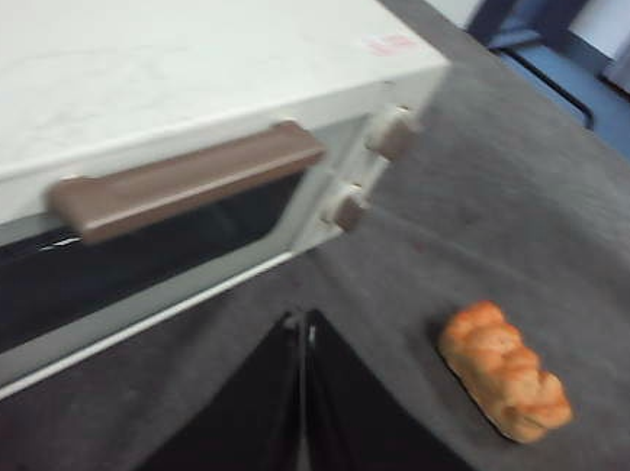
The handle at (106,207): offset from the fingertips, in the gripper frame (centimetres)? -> left: 7.5, down: 2.9, forward: 12.4
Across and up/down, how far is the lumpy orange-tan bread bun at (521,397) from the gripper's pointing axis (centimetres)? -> right: 15.3, down: 24.1
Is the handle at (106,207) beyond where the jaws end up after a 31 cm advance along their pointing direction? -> No
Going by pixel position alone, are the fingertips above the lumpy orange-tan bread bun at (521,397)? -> Yes
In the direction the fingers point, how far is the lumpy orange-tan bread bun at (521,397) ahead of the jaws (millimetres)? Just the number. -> 276
